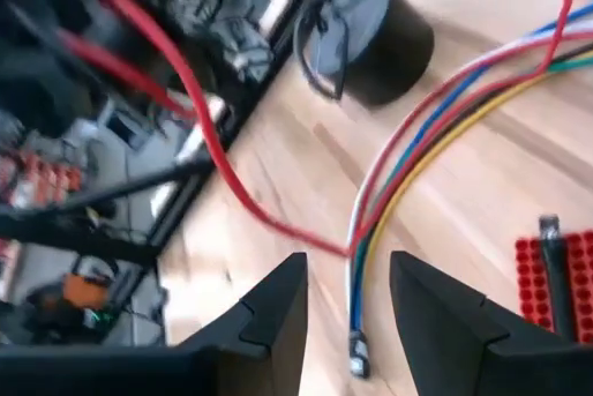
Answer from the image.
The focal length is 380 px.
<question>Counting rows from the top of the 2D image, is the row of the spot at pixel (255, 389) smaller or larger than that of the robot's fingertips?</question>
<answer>larger</answer>
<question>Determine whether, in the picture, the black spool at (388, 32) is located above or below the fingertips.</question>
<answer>above</answer>
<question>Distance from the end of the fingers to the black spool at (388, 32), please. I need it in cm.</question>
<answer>27.7 cm</answer>
